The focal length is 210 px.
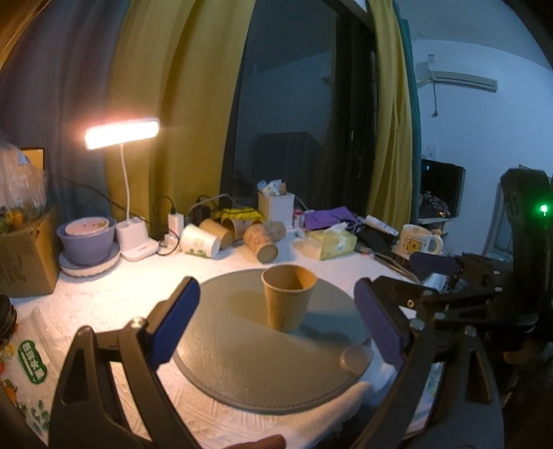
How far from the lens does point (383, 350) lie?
0.073m

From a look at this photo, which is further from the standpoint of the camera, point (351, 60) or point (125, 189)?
point (351, 60)

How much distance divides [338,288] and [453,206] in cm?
165.3

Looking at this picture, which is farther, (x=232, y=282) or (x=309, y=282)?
(x=232, y=282)

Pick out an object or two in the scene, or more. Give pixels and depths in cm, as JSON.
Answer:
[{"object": "round grey mat", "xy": [242, 363], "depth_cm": 21.9}, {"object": "brown paper cup", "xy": [289, 298], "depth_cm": 24.9}]

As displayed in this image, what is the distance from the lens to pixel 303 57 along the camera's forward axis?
832 millimetres

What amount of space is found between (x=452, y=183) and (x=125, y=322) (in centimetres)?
208.6

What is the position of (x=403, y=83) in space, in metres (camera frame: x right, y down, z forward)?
(0.816, -0.897, 0.944)

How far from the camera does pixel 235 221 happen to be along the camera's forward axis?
57.0 centimetres

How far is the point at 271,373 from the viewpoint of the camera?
0.207 m

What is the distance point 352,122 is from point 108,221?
126.3 centimetres

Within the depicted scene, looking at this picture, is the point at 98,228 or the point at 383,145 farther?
the point at 383,145

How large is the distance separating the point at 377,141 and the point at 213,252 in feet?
3.546

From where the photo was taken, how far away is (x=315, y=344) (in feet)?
0.837

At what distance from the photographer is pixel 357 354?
223 millimetres

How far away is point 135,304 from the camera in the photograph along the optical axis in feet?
0.930

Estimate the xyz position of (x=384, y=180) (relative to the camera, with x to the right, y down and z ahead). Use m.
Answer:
(0.640, -0.255, 1.108)

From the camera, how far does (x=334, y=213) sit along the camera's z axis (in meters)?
0.769
